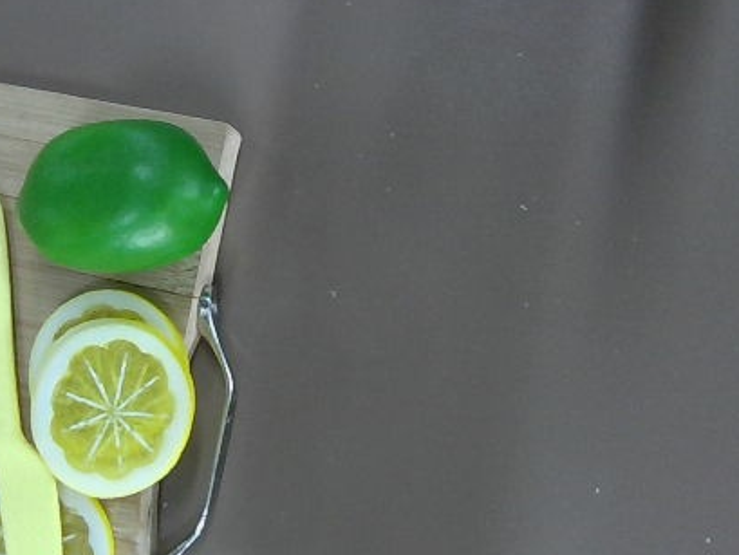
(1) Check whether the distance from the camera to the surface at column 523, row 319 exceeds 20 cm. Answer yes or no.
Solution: yes
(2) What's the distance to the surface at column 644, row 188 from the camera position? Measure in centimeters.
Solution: 29.8
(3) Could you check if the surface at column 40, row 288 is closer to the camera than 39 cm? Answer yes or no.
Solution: yes
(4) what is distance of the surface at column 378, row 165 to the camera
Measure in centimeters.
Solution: 30.8
